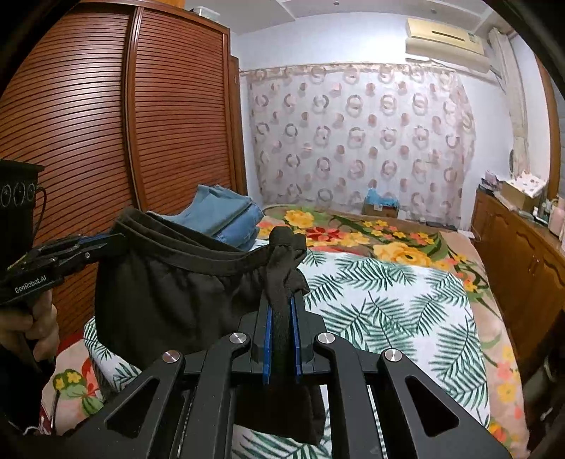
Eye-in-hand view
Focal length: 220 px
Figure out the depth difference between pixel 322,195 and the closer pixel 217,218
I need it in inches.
66.2 in.
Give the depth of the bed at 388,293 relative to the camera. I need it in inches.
13.9 in.
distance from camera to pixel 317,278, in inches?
16.1 in.
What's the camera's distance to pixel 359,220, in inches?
52.7 in.
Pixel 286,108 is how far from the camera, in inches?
72.8 in.
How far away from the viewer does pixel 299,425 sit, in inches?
3.3 in.
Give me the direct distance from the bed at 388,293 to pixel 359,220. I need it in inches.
41.7 in.
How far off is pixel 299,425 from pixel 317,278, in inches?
13.0 in.
